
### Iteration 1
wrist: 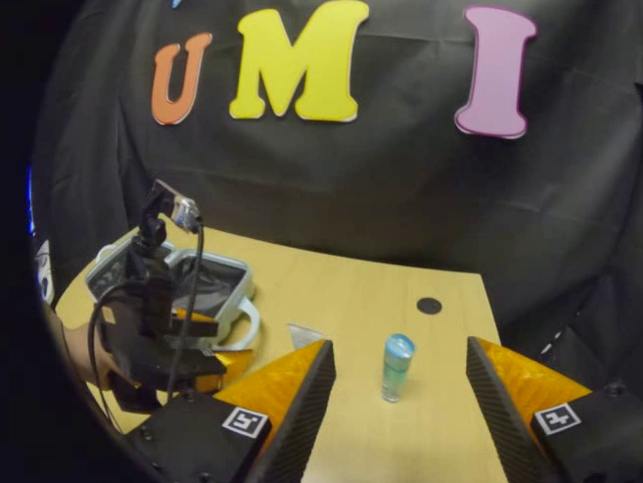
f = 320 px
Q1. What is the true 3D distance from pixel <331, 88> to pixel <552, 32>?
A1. Estimated: 55.7 cm.

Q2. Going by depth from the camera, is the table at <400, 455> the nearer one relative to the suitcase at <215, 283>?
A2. yes

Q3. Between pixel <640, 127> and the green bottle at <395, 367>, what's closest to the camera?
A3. The green bottle at <395, 367>, I think.

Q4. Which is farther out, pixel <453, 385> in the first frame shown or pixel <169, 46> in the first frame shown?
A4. Looks like pixel <169, 46> in the first frame shown.


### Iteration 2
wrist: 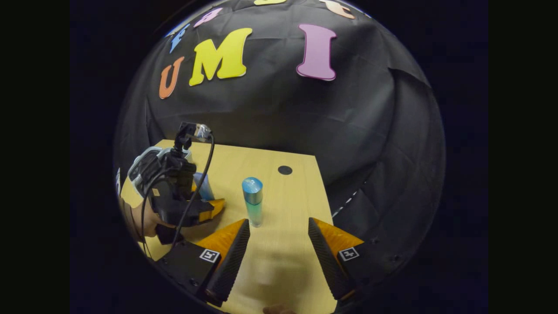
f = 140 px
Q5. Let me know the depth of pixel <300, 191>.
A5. Approximately 49.1 cm.

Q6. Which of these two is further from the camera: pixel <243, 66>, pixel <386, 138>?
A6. Pixel <386, 138>, I'd say.

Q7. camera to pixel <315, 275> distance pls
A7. Maybe 23.9 cm.


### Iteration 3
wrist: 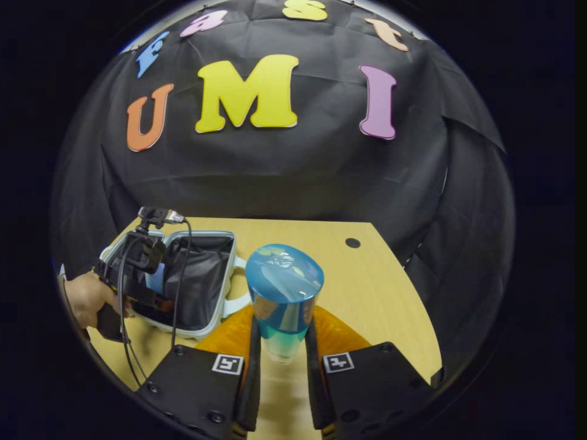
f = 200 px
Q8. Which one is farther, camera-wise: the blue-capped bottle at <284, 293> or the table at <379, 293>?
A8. the table


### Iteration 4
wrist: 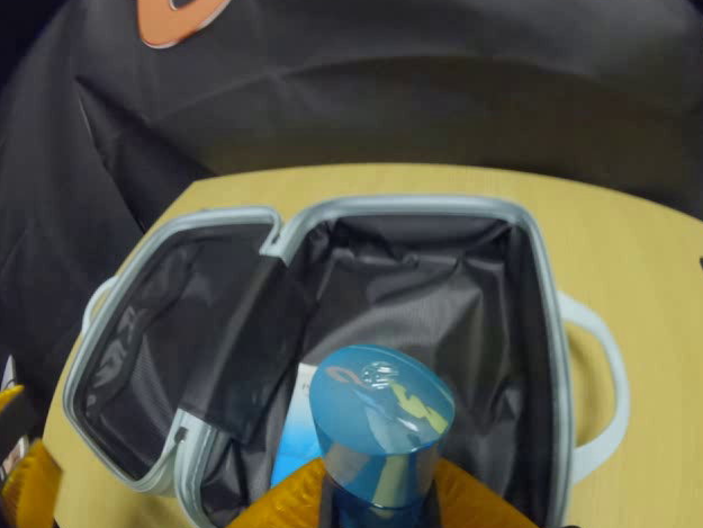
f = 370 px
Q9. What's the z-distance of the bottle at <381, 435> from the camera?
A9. I'd estimate 7.6 cm.


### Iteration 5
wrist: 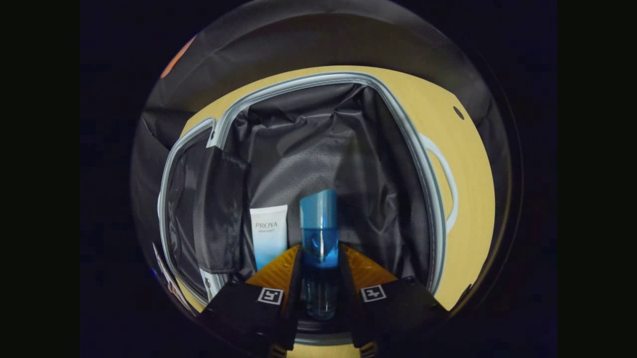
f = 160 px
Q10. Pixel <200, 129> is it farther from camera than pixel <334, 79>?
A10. yes

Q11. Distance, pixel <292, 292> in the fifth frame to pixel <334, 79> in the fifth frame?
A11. About 29.0 cm, straight-line.

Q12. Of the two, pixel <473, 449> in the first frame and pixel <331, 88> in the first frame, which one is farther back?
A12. Farther: pixel <331, 88> in the first frame

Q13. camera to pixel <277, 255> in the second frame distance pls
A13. It's roughly 29.1 cm from the lens.

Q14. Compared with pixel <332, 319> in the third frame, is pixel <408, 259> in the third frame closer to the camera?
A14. no

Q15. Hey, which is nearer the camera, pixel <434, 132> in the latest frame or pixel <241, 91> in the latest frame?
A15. Should be pixel <434, 132> in the latest frame.

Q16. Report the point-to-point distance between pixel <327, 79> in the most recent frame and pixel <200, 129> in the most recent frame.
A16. Somewhere around 25.6 cm.

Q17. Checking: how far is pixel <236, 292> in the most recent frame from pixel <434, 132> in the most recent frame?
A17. Best guess: 41.3 cm.

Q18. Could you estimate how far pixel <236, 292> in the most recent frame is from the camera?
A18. 6.5 cm from the camera.

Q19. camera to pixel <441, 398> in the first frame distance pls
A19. The depth is 44.6 cm.

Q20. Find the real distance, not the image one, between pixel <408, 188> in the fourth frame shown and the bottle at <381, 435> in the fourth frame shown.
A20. Roughly 53.1 cm.

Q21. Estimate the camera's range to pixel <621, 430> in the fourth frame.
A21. Depth: 20.6 cm.

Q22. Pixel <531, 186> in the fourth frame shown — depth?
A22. Roughly 52.8 cm from the viewpoint.

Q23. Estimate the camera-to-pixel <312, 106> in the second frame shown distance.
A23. About 58.0 cm.

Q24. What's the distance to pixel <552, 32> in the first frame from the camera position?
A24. Somewhere near 44.1 cm.

